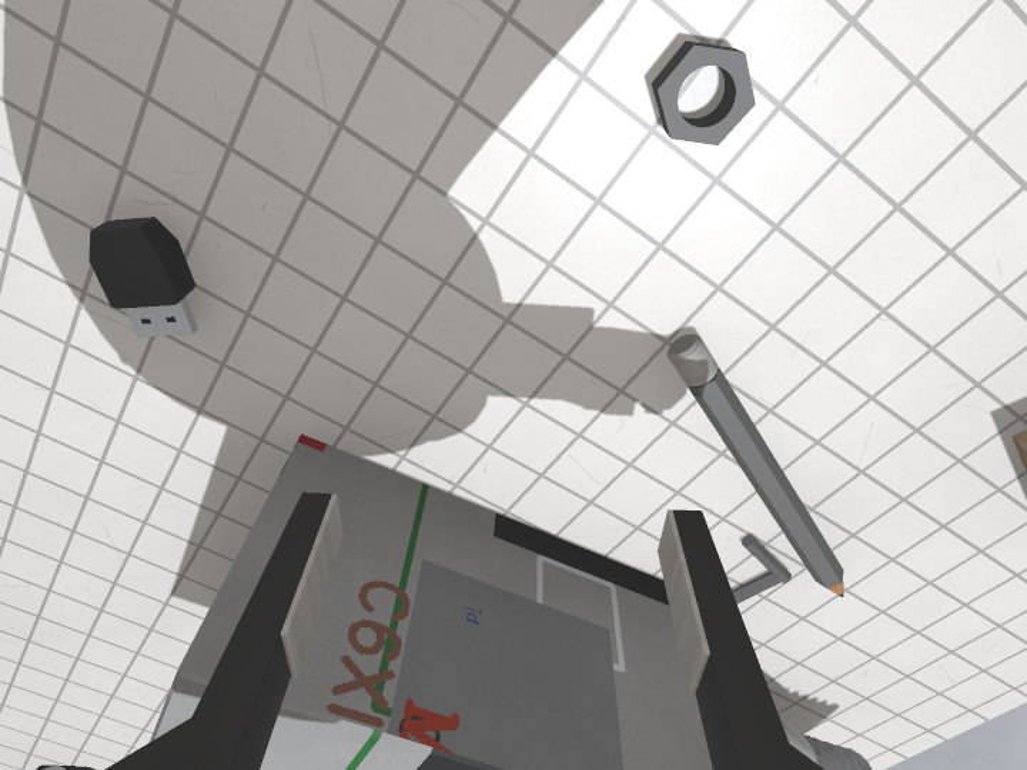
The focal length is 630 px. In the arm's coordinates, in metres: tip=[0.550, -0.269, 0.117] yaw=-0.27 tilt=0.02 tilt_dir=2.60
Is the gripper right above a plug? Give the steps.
Plug: pixel (144, 275)
Spot straight below the gripper: (510, 402)
Error right in the picture ≈ -0.082 m
Error up in the picture ≈ 0.035 m
Picture right, in the arm's axes = (cos(yaw), sin(yaw)) = (cos(-0.27), sin(-0.27)) = (0.964, -0.267)
Picture up, in the arm's axes = (-sin(yaw), cos(yaw)) = (0.267, 0.964)
Move = error right · picture right + error up · picture up = -0.082 · (0.964, -0.267) + 0.035 · (0.267, 0.964) = (-0.070, 0.056) m
New position = tip + move = (0.550, -0.269) + (-0.070, 0.056) = (0.480, -0.213) m
Length of the move = √((-0.070)² + 0.056²) = 0.090 m
Lined up (within 0.02 m)? 0.090 ≥ 0.02, so no
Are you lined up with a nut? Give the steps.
Nut: pixel (728, 104)
Spot straight below the gripper: (510, 402)
Error right in the picture ≈ 0.038 m
Error up in the picture ≈ 0.075 m
Picture right, in the arm's axes = (cos(yaw), sin(yaw)) = (cos(-0.27), sin(-0.27)) = (0.964, -0.267)
Picture up, in the arm's axes = (-sin(yaw), cos(yaw)) = (0.267, 0.964)
Move = error right · picture right + error up · picture up = 0.038 · (0.964, -0.267) + 0.075 · (0.267, 0.964) = (0.057, 0.062) m
New position = tip + move = (0.550, -0.269) + (0.057, 0.062) = (0.607, -0.207) m
Length of the move = √(0.057² + 0.062²) = 0.084 m
Lined up (within 0.02 m)? 0.084 ≥ 0.02, so no
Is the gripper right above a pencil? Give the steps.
Pencil: pixel (755, 458)
Spot straight below the gripper: (510, 402)
Error right in the picture ≈ 0.063 m
Error up in the picture ≈ -0.007 m
Picture right, in the arm's axes = (cos(yaw), sin(yaw)) = (cos(-0.27), sin(-0.27)) = (0.964, -0.267)
Picture up, in the arm's axes = (-sin(yaw), cos(yaw)) = (0.267, 0.964)
Move = error right · picture right + error up · picture up = 0.063 · (0.964, -0.267) + (-0.007) · (0.267, 0.964) = (0.059, -0.024) m
New position = tip + move = (0.550, -0.269) + (0.059, -0.024) = (0.609, -0.293) m
Length of the move = √(0.059² + (-0.024)²) = 0.064 m
Lined up (within 0.02 m)? 0.064 ≥ 0.02, so no
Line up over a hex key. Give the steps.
Hex key: pixel (766, 579)
Spot straight below the gripper: (510, 402)
Error right in the picture ≈ 0.082 m
Error up in the picture ≈ -0.059 m
Picture right, in the arm's axes = (cos(yaw), sin(yaw)) = (cos(-0.27), sin(-0.27)) = (0.964, -0.267)
Picture up, in the arm's axes = (-sin(yaw), cos(yaw)) = (0.267, 0.964)
Move = error right · picture right + error up · picture up = 0.082 · (0.964, -0.267) + (-0.059) · (0.267, 0.964) = (0.063, -0.079) m
New position = tip + move = (0.550, -0.269) + (0.063, -0.079) = (0.613, -0.348) m
Length of the move = √(0.063² + (-0.079)²) = 0.101 m
Already lined up (within 0.02 m)? 0.101 ≥ 0.02, so no
